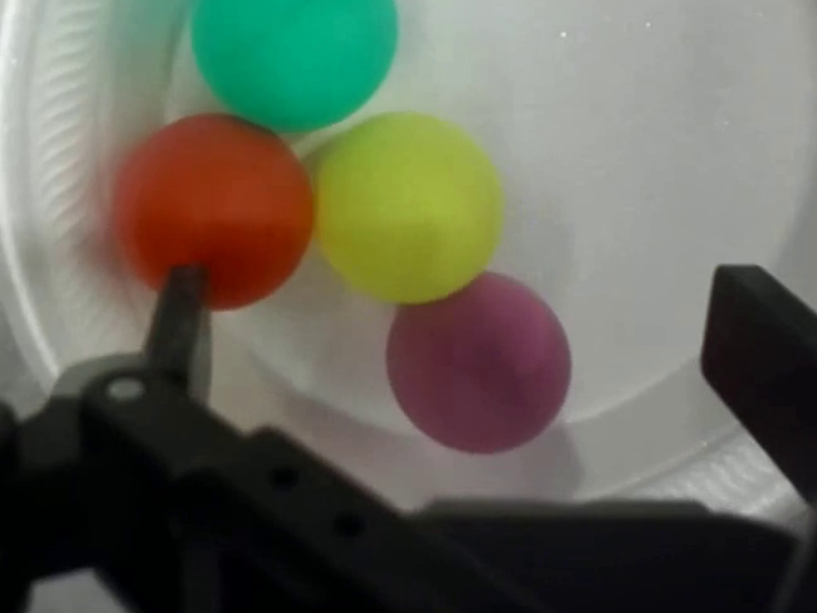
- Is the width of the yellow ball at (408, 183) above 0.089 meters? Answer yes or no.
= no
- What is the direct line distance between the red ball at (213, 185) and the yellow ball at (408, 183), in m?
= 0.037
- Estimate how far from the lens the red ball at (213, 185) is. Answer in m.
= 0.166
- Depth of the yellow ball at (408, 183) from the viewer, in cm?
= 17.3
